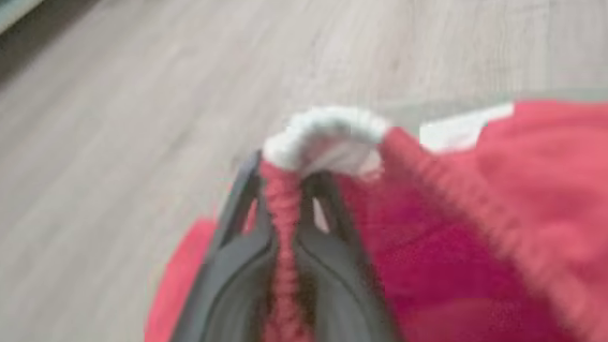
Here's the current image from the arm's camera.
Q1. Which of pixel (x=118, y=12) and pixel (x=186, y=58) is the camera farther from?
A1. Pixel (x=118, y=12).

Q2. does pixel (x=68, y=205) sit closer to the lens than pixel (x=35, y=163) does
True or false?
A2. True.

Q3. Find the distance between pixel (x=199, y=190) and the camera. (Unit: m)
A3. 0.921 m.

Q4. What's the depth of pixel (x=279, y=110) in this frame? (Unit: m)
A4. 1.008 m.

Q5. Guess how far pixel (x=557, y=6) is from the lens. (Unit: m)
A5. 0.954 m.

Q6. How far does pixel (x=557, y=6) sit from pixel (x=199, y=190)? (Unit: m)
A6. 0.730 m.

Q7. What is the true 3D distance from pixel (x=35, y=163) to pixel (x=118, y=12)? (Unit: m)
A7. 0.761 m.

